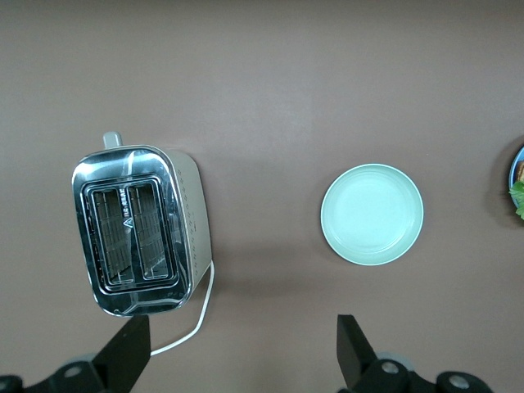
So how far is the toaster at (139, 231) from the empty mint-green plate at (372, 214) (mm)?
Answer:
About 431 millimeters.
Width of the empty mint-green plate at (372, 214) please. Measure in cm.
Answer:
About 20.0 centimeters.
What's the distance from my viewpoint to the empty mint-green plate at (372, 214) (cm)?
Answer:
About 62.8 centimeters.
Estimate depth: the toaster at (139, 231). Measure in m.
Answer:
About 0.467 meters.
